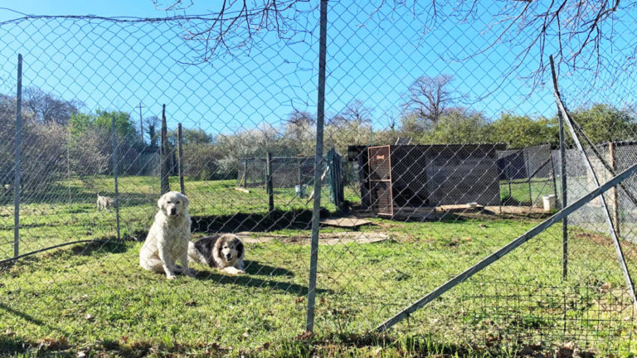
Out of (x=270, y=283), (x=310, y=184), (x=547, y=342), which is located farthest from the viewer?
(x=310, y=184)

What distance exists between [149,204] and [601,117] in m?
9.01

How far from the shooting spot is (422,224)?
10281 millimetres

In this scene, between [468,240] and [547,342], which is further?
[468,240]

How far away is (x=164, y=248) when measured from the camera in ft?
16.4

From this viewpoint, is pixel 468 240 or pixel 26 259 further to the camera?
pixel 468 240

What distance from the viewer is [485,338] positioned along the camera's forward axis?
8.93 ft

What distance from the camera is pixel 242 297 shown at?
13.6 feet

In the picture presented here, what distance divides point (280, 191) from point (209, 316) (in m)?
9.43

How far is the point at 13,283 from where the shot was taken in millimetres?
4473

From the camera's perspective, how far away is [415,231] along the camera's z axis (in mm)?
9078

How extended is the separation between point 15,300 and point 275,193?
28.5 ft

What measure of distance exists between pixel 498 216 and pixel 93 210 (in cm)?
1137

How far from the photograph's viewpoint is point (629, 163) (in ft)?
21.0

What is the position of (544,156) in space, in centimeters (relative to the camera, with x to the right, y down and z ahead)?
(671, -68, 1136)

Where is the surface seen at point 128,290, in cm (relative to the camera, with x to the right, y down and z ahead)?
(-213, 125, 429)

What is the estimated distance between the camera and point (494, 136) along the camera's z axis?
371 inches

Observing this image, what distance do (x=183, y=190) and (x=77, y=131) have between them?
91.3 inches

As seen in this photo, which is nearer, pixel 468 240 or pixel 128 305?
pixel 128 305

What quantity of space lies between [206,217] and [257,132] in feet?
21.6

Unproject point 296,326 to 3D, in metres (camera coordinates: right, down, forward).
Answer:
(-0.18, 1.19, 3.09)

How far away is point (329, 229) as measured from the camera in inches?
368

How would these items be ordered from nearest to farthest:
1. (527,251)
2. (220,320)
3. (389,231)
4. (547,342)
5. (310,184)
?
(547,342) → (220,320) → (527,251) → (389,231) → (310,184)
